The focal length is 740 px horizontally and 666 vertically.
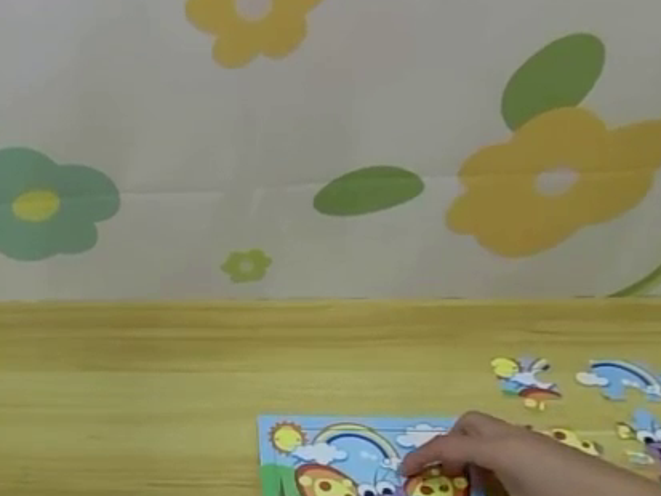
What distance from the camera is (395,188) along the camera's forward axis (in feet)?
1.98

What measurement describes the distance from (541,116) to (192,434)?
338mm

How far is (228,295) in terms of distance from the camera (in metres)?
0.66

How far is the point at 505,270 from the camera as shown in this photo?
684mm

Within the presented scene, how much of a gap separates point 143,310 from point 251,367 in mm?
115

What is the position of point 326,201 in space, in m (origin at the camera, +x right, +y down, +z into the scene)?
(-0.005, -0.038, 0.598)

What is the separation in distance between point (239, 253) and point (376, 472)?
21.8 centimetres

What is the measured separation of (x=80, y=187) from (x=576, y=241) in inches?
15.49

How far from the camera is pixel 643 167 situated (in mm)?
620

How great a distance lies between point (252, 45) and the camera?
48.9 cm

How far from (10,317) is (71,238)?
0.342ft

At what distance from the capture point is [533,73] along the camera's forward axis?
545 millimetres

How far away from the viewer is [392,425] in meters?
0.57

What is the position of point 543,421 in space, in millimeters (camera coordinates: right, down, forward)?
(153, 144, 604)

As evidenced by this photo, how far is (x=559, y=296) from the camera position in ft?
2.36

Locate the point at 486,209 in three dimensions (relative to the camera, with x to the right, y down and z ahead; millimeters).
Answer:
(111, -30, 628)

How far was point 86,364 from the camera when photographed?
0.58 m
